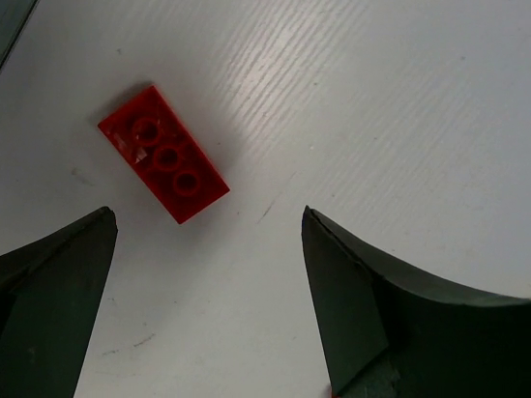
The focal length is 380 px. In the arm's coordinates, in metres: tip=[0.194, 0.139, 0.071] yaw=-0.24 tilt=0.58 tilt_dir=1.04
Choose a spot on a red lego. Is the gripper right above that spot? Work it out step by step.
Red lego: at (144, 129)
Going straight down, the gripper lands at: (195, 177)
Error right in the image ≈ -0.023 m
Error up in the image ≈ 0.024 m
Image right, in the arm's axes = (cos(yaw), sin(yaw)) = (cos(-0.24), sin(-0.24)) = (0.971, -0.238)
Image up, in the arm's axes = (-sin(yaw), cos(yaw)) = (0.238, 0.971)
Move = error right · image right + error up · image up = -0.023 · (0.971, -0.238) + 0.024 · (0.238, 0.971) = (-0.017, 0.029) m
Target = tip + move = (0.194, 0.139) + (-0.017, 0.029) = (0.177, 0.168) m
Length of the move = √((-0.017)² + 0.029²) = 0.034 m
Lined up (within 0.02 m)? 0.034 ≥ 0.02, so no
